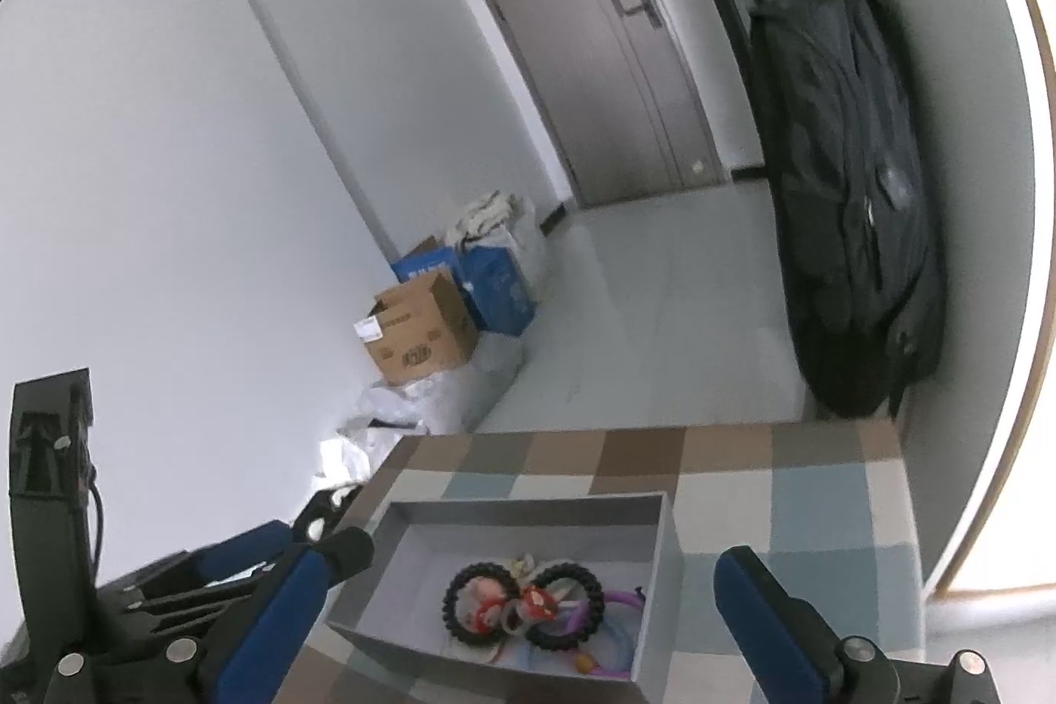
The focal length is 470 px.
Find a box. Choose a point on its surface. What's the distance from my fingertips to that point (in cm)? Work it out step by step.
Where the fingertips would meet: at (526, 541), depth ≈ 12.9 cm
Box: at (420, 329), depth ≈ 117.2 cm
Forward = object depth − fingertip depth = 117.2 − 12.9 = 104.3 cm
Right of the fingertips ≈ -26.7 cm
Down from the fingertips ≈ -25.2 cm
Straight-line distance = √(forward² + right² + down²) = √(104.3² + (-26.7)² + (-25.2)²) = 110.6 cm
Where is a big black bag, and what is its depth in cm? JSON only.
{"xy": [860, 251], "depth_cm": 29.7}
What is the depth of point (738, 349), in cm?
103.8
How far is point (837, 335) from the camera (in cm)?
37.1
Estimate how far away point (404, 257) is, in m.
1.44
